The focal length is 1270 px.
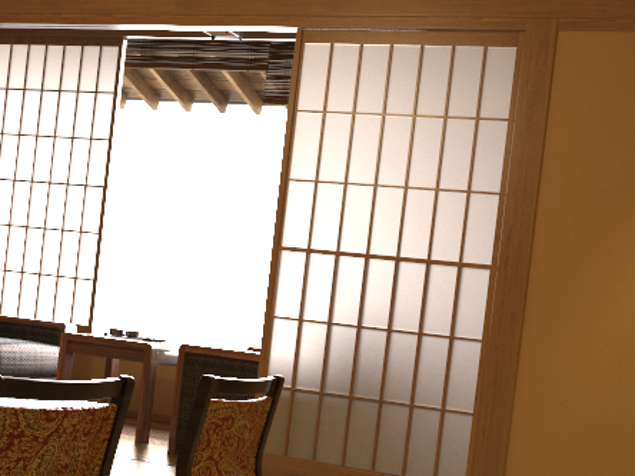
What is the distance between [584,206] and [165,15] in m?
2.07

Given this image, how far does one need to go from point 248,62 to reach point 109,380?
4952 millimetres

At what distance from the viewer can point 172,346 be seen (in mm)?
6430

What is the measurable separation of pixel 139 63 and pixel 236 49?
653mm

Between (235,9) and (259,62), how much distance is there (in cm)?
190

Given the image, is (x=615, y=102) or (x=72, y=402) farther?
(x=615, y=102)

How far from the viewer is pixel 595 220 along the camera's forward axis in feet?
16.2

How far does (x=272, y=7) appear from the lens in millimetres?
5520

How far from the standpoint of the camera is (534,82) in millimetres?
5067

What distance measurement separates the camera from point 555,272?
497 centimetres

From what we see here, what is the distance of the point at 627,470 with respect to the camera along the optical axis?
479 centimetres

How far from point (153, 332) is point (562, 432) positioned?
8318mm

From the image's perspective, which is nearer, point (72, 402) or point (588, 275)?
point (72, 402)

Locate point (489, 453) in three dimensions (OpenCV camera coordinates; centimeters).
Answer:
(68, 85, 498)

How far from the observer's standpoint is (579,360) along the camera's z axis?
4898 mm

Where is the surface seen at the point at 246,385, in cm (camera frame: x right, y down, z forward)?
(-19, 40, 340)

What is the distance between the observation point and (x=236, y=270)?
14.1 m

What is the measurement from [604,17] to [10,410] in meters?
3.24

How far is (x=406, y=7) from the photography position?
17.4 ft

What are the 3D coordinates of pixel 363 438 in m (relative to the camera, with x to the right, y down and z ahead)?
(0.28, 1.21, 7.63)
